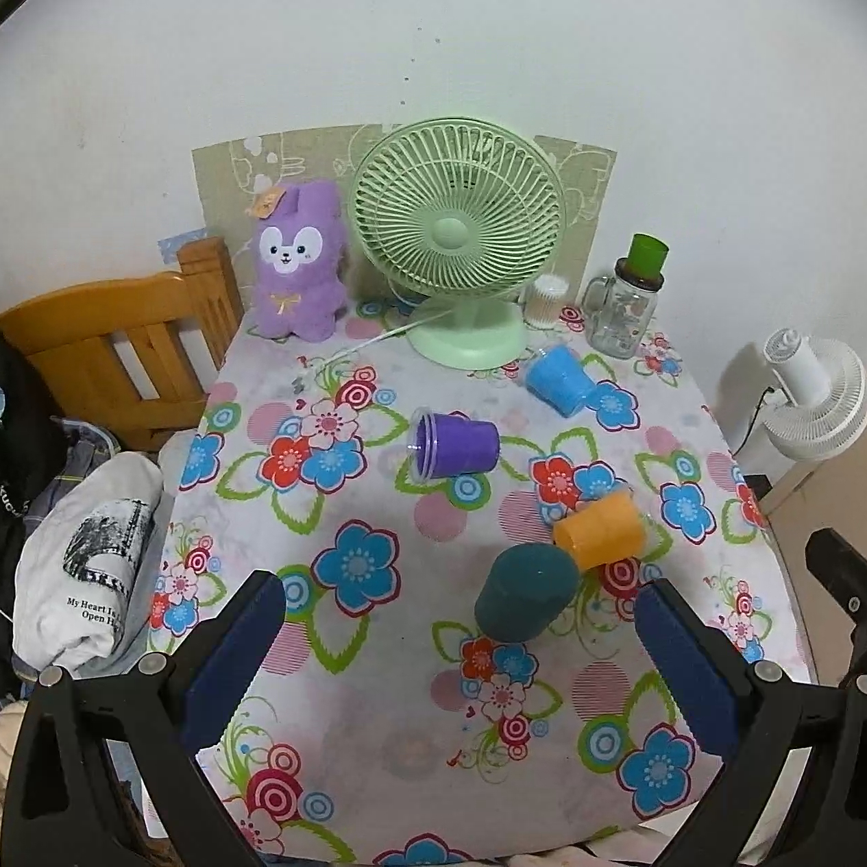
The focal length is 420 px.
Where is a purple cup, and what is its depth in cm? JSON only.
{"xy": [454, 446], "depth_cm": 39.9}
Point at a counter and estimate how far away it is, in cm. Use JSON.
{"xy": [385, 765], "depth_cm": 27.3}
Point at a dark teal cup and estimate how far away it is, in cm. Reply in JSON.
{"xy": [526, 593], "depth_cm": 26.9}
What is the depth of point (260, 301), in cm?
51.5
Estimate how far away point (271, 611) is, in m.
0.10
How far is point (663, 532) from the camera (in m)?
0.42
